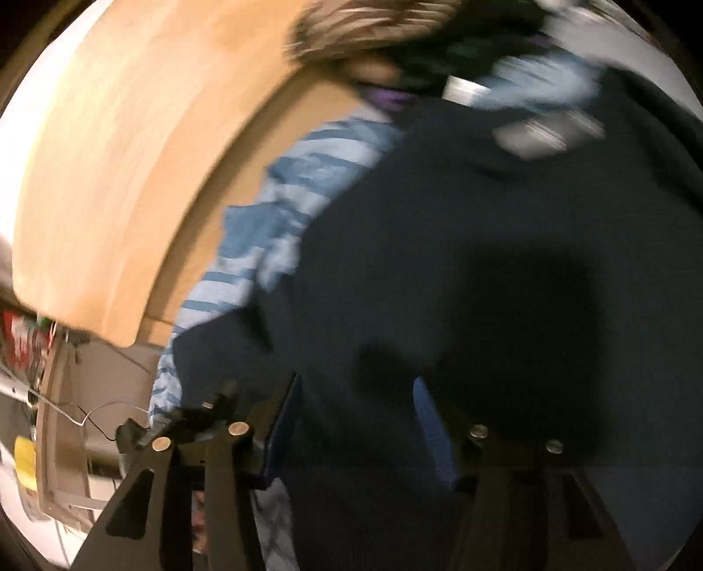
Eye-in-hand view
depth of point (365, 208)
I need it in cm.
About 21.4 centimeters.
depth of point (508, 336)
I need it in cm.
About 13.6 centimeters.
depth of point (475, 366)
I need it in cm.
About 14.0 centimeters.
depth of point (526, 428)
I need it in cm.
About 11.5 centimeters.
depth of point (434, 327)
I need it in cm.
About 15.8 centimeters.
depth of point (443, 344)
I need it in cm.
About 15.2 centimeters.
